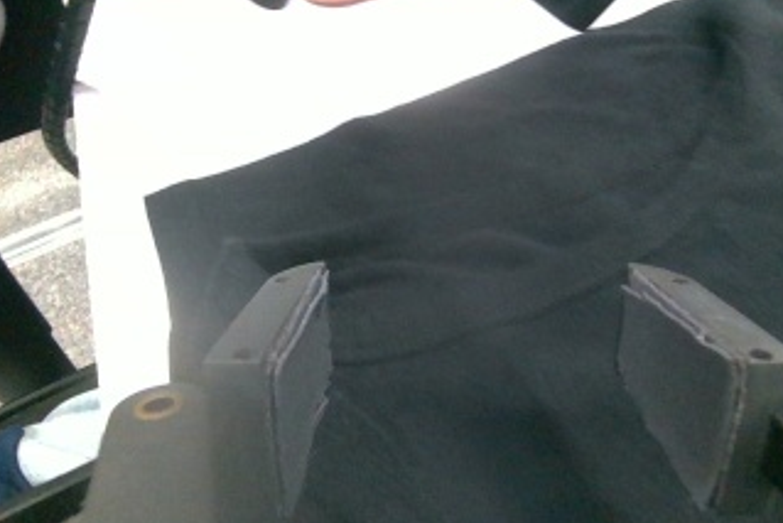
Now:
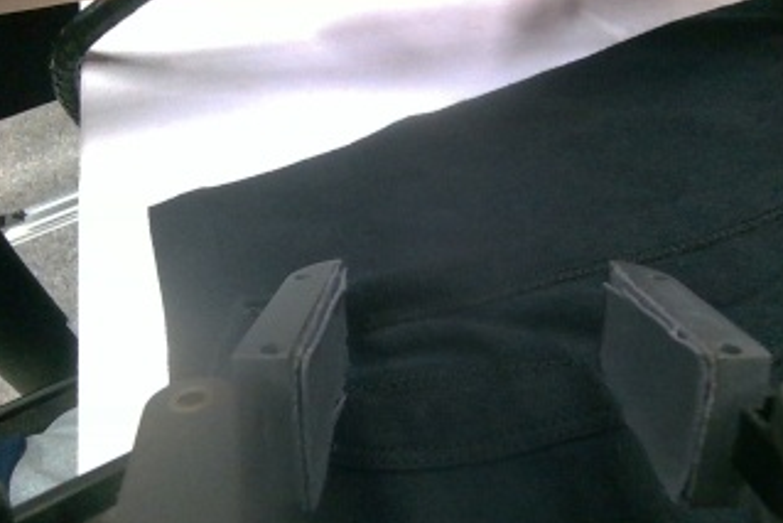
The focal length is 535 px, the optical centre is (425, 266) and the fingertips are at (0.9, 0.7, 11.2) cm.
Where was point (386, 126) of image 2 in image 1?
[338, 126]
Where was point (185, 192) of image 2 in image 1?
[174, 184]
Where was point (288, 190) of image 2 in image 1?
[267, 181]
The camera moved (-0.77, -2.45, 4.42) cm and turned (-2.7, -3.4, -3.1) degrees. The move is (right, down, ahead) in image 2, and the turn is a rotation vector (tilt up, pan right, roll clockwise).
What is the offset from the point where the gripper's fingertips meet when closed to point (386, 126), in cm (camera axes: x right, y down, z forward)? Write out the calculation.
In image 1: (338, 126)
Lens distortion: small
Without the rotation = (338, 126) rotated by (2.7, 3.4, 3.1) degrees = (378, 96)
Shift in y = 96 − 126 = -30 px
Pixels from centre = 96 − 266 = -170 px
Depth = (focal length × move down − pixels from centre × move ahead) / shift = (535 × (-2.45) − (-170) × 4.42) / (-30) = (-1310.75 − (-751.4)) / (-30) = -559.35 / (-30) = 18.6 cm
Right of the camera = (x − centre x) × depth / focal length = (386 − 425) × 18.6 / 535 = -1.4 cm
Down from the camera = (y − centre y) × depth / focal length = (126 − 266) × 18.6 / 535 = -4.9 cm
From the fingertips = (right, down, depth) − fingertips = (-1.4, -4.9, 18.6) − (0.9, 0.7, 11.2) = (-2.3, -5.6, 7.4) cm
Between the fingers? no
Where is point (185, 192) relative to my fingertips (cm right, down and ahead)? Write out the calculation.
In image 1: (174, 184)
Lens distortion: small
Without the rotation = (174, 184) rotated by (2.7, 3.4, 3.1) degrees = (215, 148)
Shift in y = 148 − 192 = -44 px
Pixels from centre = 148 − 266 = -118 px
Depth = (focal length × move down − pixels from centre × move ahead) / shift = (535 × (-2.45) − (-118) × 4.42) / (-44) = (-1310.75 − (-521.56)) / (-44) = -789.19 / (-44) = 17.9 cm
Right of the camera = (x − centre x) × depth / focal length = (185 − 425) × 17.9 / 535 = -8.0 cm
Down from the camera = (y − centre y) × depth / focal length = (192 − 266) × 17.9 / 535 = -2.5 cm
From the fingertips = (right, down, depth) − fingertips = (-8.0, -2.5, 17.9) − (0.9, 0.7, 11.2) = (-8.9, -3.2, 6.7) cm
Between the fingers? no
